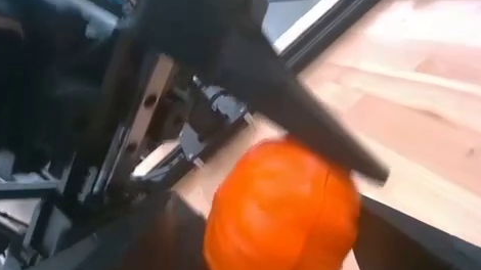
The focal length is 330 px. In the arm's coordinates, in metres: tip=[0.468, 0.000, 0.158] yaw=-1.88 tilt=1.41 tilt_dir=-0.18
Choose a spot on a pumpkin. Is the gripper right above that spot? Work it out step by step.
Pumpkin: pixel (282, 222)
Going straight down, the gripper lands at: (267, 208)
Gap right in the picture ≈ 0.008 m
Gap up in the picture ≈ -0.014 m
Picture right, in the arm's axes = (cos(yaw), sin(yaw)) = (cos(-1.88), sin(-1.88)) = (-0.304, -0.953)
Picture up, in the arm's axes = (-sin(yaw), cos(yaw)) = (0.953, -0.304)
Move = gap right · picture right + gap up · picture up = 0.008 · (-0.304, -0.953) + (-0.014) · (0.953, -0.304) = (-0.016, -0.003) m
New position = tip + move = (0.468, 0.000) + (-0.016, -0.003) = (0.452, -0.003) m
Length of the move = √((-0.016)² + (-0.003)²) = 0.016 m
Lined up (within 0.02 m)? 0.016 < 0.02, so yes
